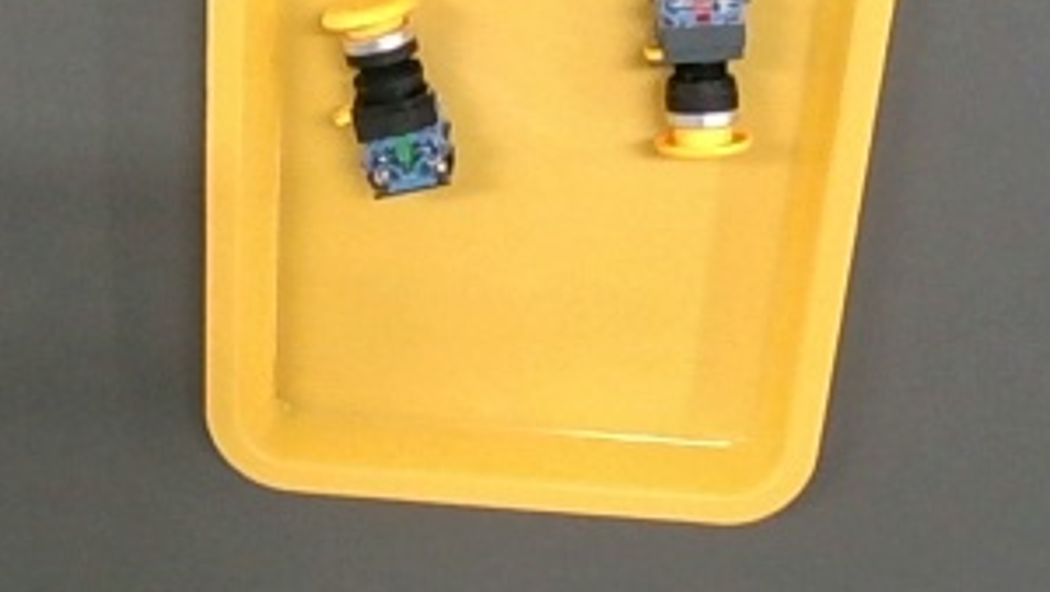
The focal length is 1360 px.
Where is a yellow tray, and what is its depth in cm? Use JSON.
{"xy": [593, 327], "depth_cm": 59.6}
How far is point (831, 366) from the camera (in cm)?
57.0
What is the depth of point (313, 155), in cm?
57.3
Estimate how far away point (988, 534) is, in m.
0.624
